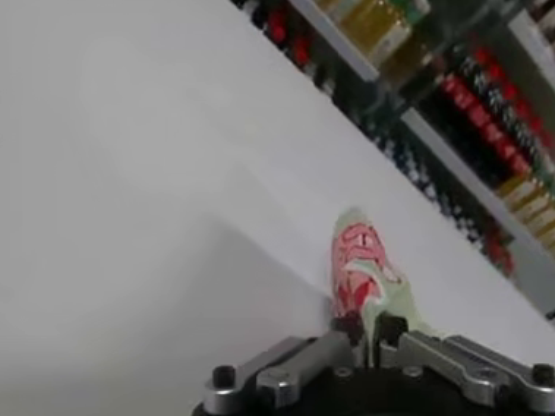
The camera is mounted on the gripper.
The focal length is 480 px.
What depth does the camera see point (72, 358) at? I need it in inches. 7.1 in.
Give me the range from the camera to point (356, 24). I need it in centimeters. Around 120.3 cm.
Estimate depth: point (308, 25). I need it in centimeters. Close to 138.7 cm.
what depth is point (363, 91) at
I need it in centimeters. Roughly 126.3 cm from the viewpoint.
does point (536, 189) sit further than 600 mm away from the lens yes
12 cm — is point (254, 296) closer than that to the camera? no
